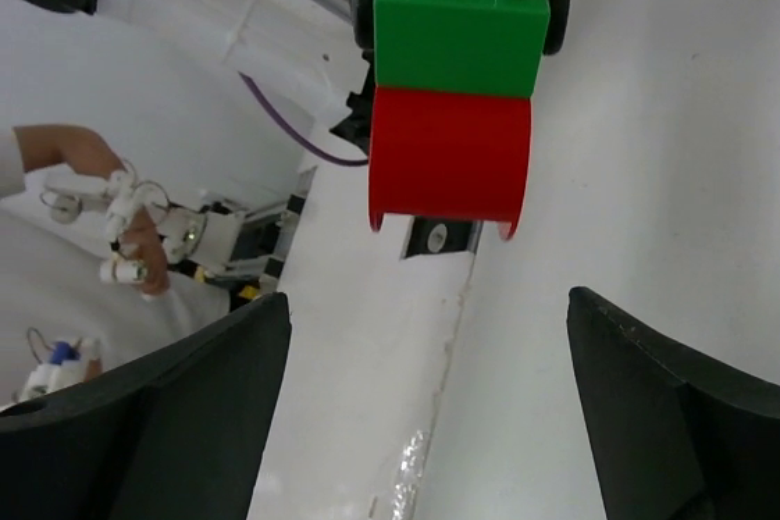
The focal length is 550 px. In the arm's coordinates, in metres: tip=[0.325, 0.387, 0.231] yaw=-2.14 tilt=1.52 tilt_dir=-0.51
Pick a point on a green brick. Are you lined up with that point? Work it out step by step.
Green brick: at (462, 10)
Spot straight below the gripper: (758, 437)
Error right in the picture ≈ 0.061 m, ignoring height (the point only appears left of the landing spot because of the viewpoint)
Error up in the picture ≈ 0.020 m
Picture right, in the arm's axes = (cos(yaw), sin(yaw)) = (cos(-2.14), sin(-2.14)) = (-0.539, -0.842)
Picture up, in the arm's axes = (-sin(yaw), cos(yaw)) = (0.842, -0.539)
Move = error right × picture right + error up × picture up = 0.061 × (-0.539, -0.842) + 0.020 × (0.842, -0.539) = (-0.016, -0.062) m
New position = tip + move = (0.325, 0.387) + (-0.016, -0.062) = (0.309, 0.325) m
Length of the move = √((-0.016)² + (-0.062)²) = 0.064 m
Lined up (within 0.02 m)? 0.064 ≥ 0.02, so no
